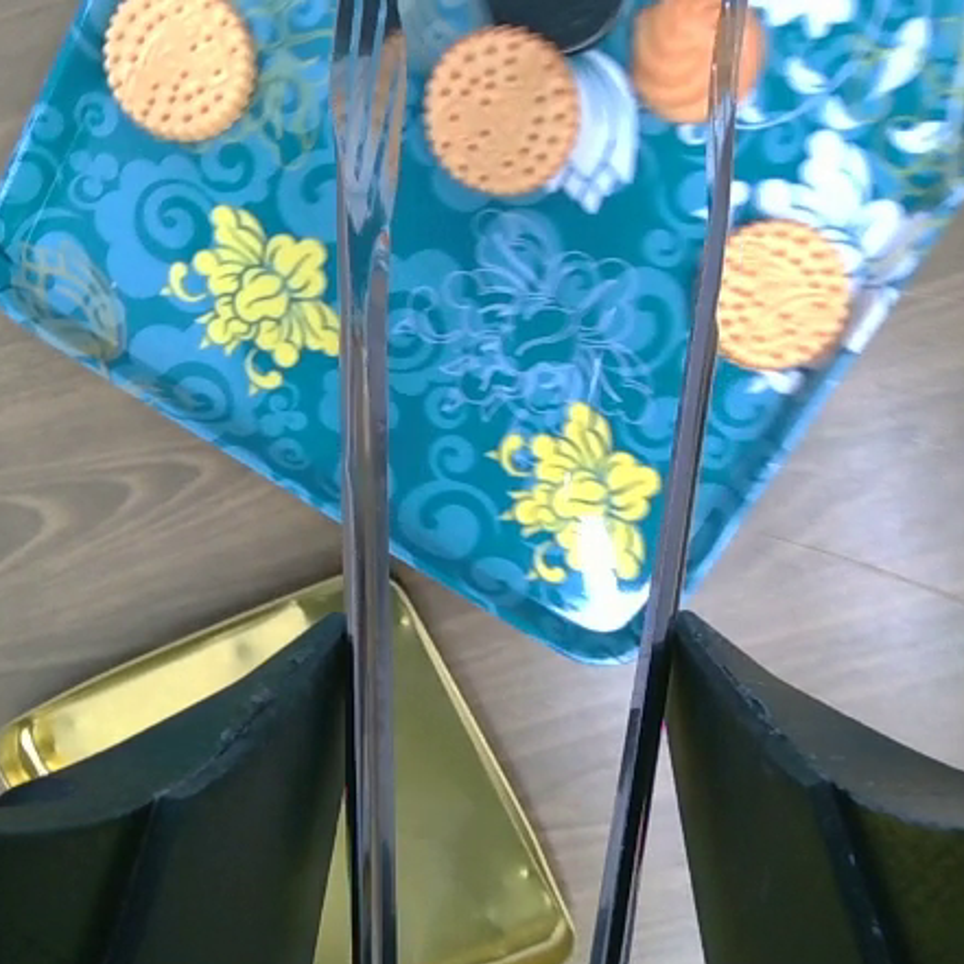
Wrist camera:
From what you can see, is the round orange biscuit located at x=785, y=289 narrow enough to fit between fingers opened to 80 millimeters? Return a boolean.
True
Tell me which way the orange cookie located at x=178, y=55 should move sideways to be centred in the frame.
Right
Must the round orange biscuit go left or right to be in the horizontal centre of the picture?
Left
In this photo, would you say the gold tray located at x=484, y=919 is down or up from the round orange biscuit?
Down
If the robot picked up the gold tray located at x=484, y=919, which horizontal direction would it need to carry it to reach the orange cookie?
Left
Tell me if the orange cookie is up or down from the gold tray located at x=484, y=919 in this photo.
Up
